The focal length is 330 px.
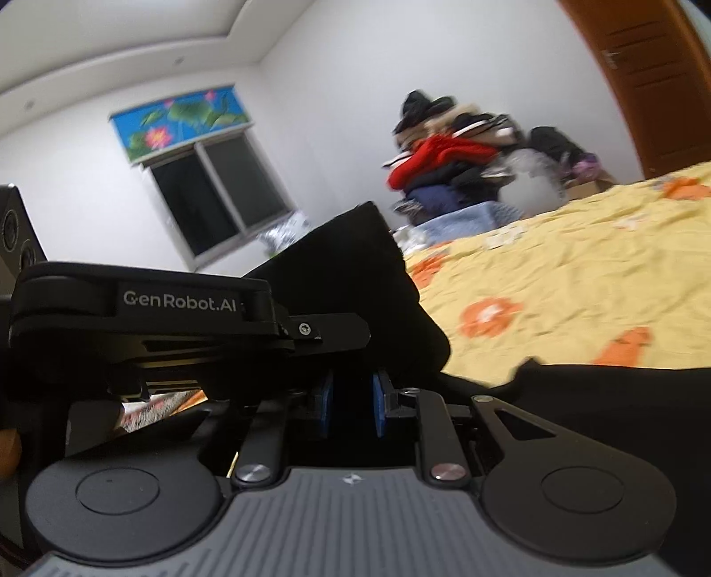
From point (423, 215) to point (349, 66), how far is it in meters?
1.635

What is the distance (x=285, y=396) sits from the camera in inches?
3.58

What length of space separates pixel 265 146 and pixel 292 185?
45.9cm

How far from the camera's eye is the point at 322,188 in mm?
3051

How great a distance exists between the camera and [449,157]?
1.667 metres

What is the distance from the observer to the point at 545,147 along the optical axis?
5.477ft

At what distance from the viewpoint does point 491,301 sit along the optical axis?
42.9 centimetres

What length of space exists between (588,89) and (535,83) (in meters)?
0.384

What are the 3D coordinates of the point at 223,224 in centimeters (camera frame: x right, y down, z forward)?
(-100.1, -57.7, 241.0)

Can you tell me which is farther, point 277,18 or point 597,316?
point 277,18

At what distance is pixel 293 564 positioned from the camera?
35 mm

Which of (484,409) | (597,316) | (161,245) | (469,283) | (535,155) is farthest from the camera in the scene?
(161,245)

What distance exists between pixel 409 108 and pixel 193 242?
178.4 centimetres

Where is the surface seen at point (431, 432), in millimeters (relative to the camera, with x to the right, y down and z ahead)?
(18, 31, 71)

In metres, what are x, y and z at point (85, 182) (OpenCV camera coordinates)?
(-1.870, -0.815, 1.661)

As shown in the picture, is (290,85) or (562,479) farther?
(290,85)

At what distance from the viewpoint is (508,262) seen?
513 mm

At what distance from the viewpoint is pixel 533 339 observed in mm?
309

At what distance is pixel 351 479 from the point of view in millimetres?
55

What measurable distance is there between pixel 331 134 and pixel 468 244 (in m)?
2.509

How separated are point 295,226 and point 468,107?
5.097 ft

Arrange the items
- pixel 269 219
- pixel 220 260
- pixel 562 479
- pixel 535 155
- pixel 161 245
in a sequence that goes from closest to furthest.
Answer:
1. pixel 562 479
2. pixel 535 155
3. pixel 161 245
4. pixel 220 260
5. pixel 269 219

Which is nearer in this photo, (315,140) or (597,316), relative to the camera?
(597,316)
